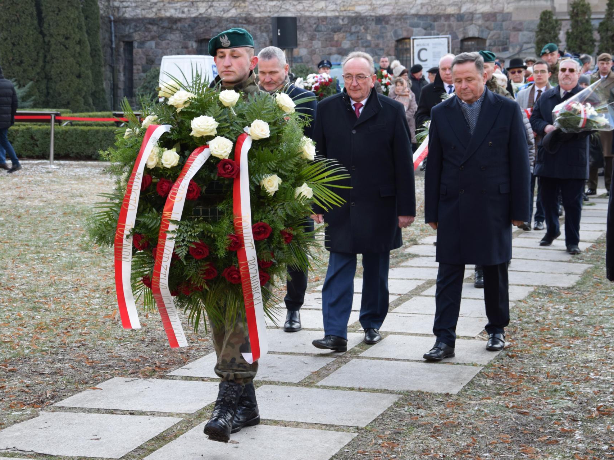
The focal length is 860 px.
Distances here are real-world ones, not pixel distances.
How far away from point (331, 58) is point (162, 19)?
234 inches

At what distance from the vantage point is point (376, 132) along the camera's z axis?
5.40 meters

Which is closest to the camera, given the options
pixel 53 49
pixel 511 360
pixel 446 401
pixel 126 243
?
pixel 126 243

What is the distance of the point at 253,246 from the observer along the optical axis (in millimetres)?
3475

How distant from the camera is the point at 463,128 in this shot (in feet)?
17.4

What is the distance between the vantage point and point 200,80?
3.69 meters

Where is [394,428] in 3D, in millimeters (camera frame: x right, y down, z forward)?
(407, 927, 3999)

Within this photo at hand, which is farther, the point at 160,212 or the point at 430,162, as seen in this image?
the point at 430,162

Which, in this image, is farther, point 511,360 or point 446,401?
point 511,360

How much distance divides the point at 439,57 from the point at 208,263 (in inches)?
703

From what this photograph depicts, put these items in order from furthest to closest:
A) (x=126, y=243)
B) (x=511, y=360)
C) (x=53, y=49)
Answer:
(x=53, y=49) > (x=511, y=360) > (x=126, y=243)

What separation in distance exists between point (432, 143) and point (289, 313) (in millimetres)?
1566

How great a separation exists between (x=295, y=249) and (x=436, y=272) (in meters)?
4.37

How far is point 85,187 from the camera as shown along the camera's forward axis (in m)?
14.2

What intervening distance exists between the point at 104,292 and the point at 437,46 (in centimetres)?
1506

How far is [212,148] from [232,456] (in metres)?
1.31

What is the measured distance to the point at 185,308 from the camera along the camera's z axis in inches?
149

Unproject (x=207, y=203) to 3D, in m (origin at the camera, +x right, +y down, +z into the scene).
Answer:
(-0.43, -0.12, 3.68)

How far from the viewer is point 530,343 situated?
556 cm

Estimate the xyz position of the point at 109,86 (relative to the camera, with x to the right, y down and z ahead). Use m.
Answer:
(-6.91, -5.01, 29.94)

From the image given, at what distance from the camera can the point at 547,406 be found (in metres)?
4.32

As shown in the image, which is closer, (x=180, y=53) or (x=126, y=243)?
(x=126, y=243)

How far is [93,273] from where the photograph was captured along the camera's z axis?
781 centimetres
